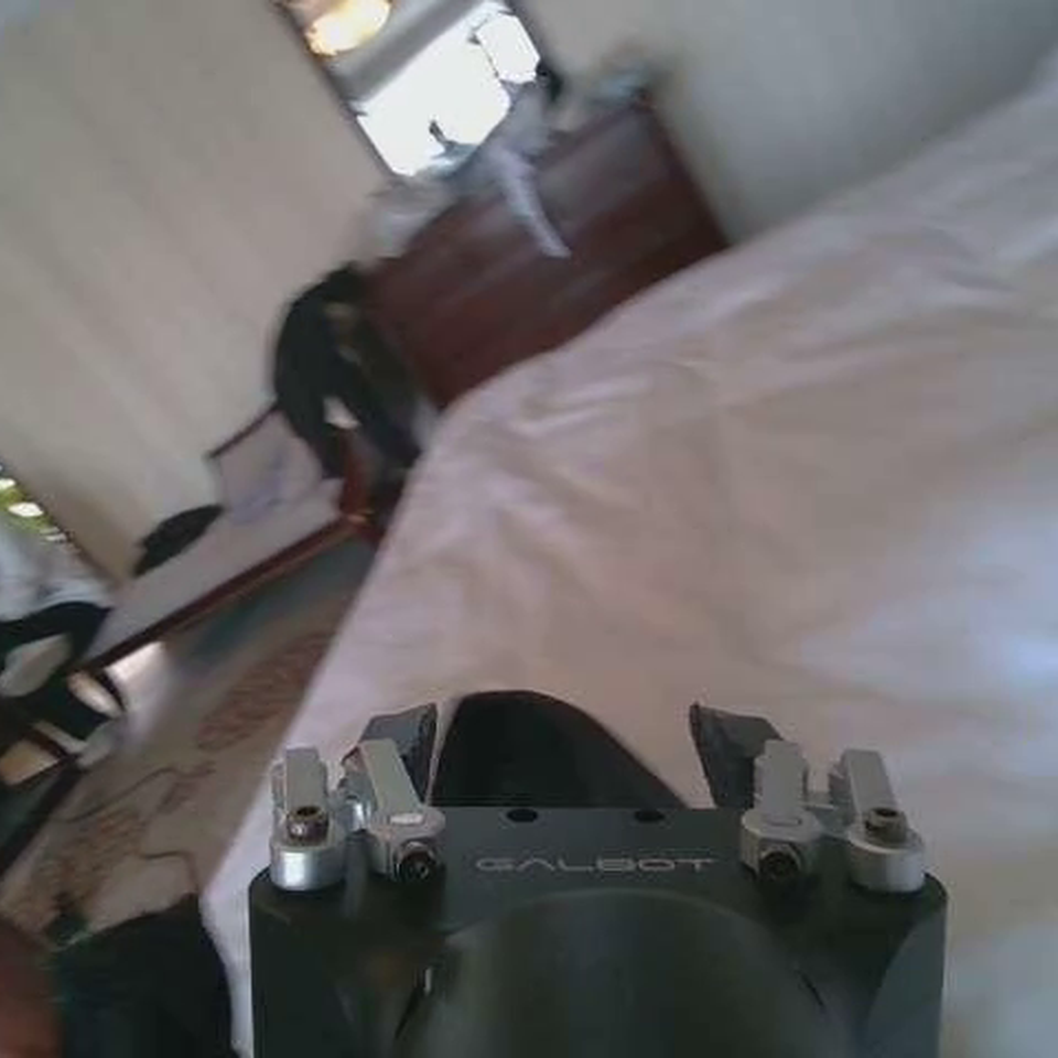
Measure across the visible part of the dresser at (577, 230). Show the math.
Physical size ≈ 114.3 cm
Opposite edges: (391, 342), (685, 167)
Size in pixels = √((685 − 391)² + (342 − 167)²) = 342 px
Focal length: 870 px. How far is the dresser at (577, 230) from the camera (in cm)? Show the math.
Distance from the camera = focal length × physical size / size in pixels = 870 × 114.3 / 342 = 290.8 cm
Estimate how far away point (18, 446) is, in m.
4.021
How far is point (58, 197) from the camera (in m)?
3.438
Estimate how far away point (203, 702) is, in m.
3.195
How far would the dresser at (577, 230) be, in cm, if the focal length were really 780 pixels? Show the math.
Distance from the camera = focal length × physical size / size in pixels = 780 × 114.3 / 342 = 260.7 cm
